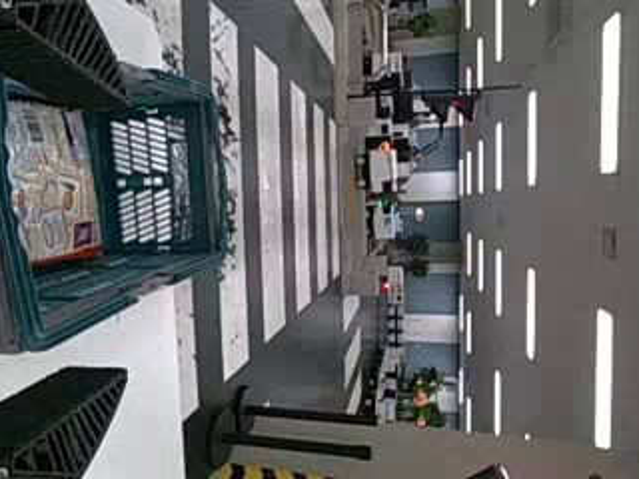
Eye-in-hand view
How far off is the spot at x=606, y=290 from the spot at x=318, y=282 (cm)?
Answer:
About 281 centimeters
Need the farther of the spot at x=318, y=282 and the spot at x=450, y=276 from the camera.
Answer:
The spot at x=450, y=276
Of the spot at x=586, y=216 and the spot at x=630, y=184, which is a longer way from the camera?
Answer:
The spot at x=586, y=216
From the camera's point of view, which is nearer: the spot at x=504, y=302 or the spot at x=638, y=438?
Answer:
The spot at x=638, y=438
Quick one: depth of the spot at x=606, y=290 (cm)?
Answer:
About 377 centimeters
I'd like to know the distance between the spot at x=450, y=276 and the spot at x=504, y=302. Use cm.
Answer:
About 465 centimeters
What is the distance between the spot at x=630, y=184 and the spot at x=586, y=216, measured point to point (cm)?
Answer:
About 89 centimeters
